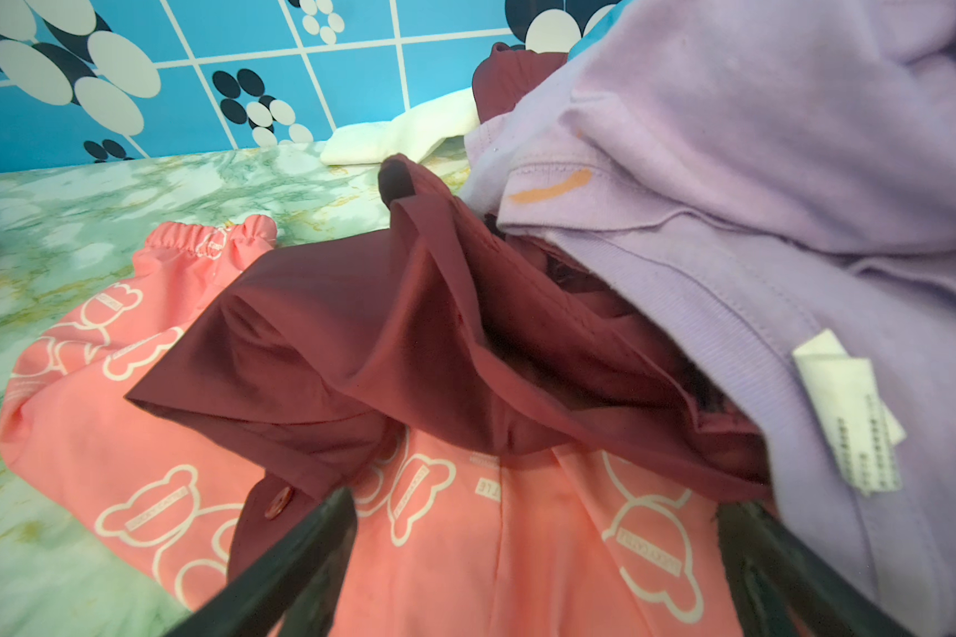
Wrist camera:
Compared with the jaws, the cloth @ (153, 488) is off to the left.
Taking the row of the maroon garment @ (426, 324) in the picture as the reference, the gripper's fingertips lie below it.
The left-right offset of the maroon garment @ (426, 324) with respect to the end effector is 1.3 in to the left.
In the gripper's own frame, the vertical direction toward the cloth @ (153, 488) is down.
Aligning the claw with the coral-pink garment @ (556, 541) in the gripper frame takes 0.3 in to the right and 1.7 in down.
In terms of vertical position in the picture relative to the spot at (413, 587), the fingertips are further up.
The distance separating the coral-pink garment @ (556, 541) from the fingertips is 1.9 in.
